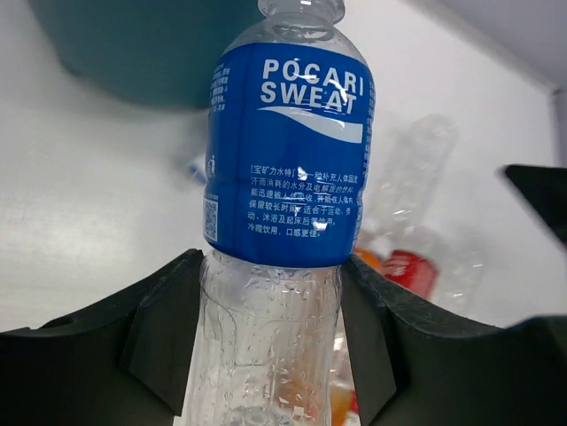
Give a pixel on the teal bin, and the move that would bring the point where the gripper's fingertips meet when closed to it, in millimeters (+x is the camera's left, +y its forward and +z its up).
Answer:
(142, 53), offset (92, 84, 128)

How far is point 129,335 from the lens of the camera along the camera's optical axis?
8.0 cm

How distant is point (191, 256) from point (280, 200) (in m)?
0.048

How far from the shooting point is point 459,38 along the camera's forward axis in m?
0.624

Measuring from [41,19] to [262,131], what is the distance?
0.239 m

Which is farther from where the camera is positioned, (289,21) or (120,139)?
(120,139)

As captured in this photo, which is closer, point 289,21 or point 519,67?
point 289,21

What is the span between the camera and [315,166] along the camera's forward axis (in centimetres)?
11.0

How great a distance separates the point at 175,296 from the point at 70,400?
0.049m

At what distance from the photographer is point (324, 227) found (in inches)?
4.49

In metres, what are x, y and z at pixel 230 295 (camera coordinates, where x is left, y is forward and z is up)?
(0.020, 0.123, -0.027)

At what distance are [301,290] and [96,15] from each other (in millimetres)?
204

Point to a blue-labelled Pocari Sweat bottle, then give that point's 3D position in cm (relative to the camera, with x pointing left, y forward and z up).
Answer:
(291,173), at (-0.2, 10.9, 1.4)

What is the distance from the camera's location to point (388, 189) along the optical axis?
47.1cm

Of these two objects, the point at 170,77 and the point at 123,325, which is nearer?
the point at 123,325

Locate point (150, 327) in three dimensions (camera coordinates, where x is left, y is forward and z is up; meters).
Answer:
(0.036, 0.091, -0.029)

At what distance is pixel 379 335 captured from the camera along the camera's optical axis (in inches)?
3.35

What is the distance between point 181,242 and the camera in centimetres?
33.0

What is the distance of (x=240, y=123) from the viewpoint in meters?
0.109
